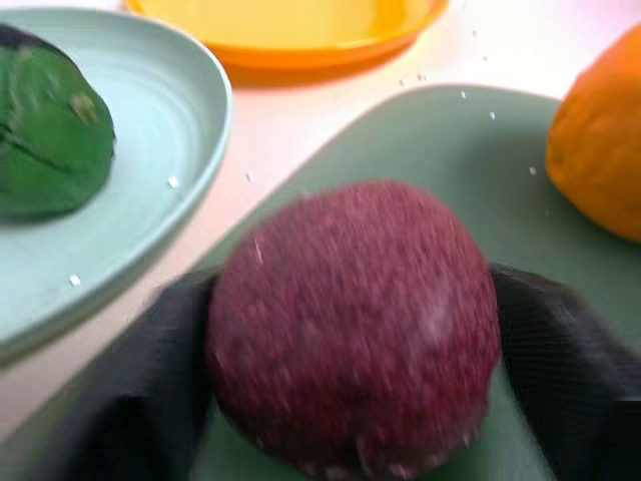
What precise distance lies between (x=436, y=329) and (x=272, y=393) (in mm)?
28

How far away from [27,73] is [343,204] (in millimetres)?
108

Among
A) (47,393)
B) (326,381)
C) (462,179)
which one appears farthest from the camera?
(462,179)

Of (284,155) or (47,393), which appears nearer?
(47,393)

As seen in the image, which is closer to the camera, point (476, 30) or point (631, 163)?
point (631, 163)

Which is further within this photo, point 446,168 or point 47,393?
point 446,168

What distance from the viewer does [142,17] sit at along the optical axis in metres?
0.190

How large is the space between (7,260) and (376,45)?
0.180 m

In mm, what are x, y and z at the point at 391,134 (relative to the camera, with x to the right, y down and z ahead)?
(31, -47, 173)

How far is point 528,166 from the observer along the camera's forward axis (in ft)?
0.519

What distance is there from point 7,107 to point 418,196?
0.118 metres

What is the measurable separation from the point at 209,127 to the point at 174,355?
12.3 cm

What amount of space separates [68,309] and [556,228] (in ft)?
0.523

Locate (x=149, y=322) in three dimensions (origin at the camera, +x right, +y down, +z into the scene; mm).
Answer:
(-29, 14, 67)

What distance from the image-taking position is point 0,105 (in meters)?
0.112

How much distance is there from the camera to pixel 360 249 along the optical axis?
6.8 cm

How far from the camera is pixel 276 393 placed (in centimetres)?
6.2

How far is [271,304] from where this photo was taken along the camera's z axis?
67 millimetres

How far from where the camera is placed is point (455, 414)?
63 mm

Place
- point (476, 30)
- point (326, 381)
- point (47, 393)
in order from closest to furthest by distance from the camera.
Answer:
1. point (326, 381)
2. point (47, 393)
3. point (476, 30)

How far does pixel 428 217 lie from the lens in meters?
0.075

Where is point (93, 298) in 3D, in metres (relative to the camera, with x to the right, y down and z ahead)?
(-0.067, 0.017, 0.116)

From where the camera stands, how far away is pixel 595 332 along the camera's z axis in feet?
0.208
